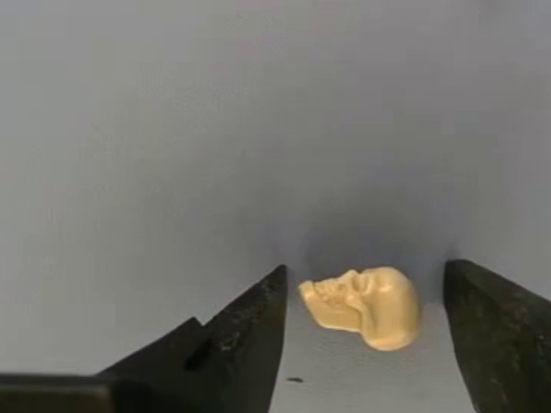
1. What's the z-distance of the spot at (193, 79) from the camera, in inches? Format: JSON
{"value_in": 4.0}
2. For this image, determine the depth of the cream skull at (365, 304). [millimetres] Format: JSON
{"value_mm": 97}
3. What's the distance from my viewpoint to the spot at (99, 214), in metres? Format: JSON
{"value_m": 0.111}
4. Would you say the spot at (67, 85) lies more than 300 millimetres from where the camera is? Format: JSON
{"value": false}
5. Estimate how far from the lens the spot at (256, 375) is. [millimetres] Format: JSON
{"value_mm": 76}
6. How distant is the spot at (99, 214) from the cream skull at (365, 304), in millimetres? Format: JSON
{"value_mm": 61}
